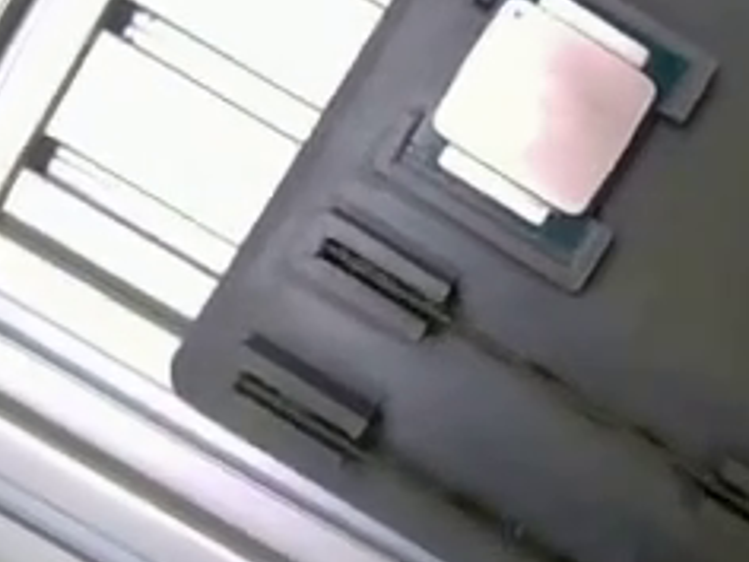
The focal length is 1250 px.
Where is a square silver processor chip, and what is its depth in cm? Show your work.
Position in the image: (547, 106)
Endpoints: (471, 55), (627, 148)
Apparent size = sqrt((627 - 471)^2 + (148 - 55)^2) = 182 px
True size: about 4.2 cm
Distance = focal length * true size / apparent size = 1250 * 4.2 / 182 = 28.8 cm
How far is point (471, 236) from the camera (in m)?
0.30
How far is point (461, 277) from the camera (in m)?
0.30
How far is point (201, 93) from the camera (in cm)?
30.9
